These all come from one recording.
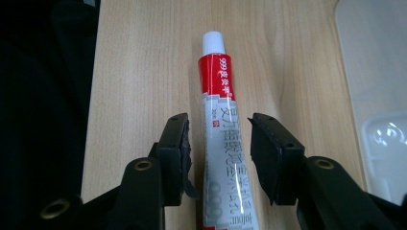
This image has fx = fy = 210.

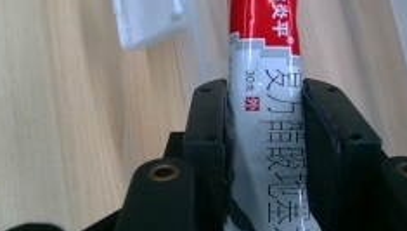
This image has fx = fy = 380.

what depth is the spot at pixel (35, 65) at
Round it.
27 cm
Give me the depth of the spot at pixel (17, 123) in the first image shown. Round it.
13 cm
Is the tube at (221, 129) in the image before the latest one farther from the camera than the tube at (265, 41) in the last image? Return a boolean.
True
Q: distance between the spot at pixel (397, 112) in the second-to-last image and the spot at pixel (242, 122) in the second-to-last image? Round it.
11 cm
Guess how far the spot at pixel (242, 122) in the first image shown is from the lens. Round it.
14 cm
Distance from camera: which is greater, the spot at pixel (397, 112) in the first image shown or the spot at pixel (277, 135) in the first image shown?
The spot at pixel (397, 112) in the first image shown
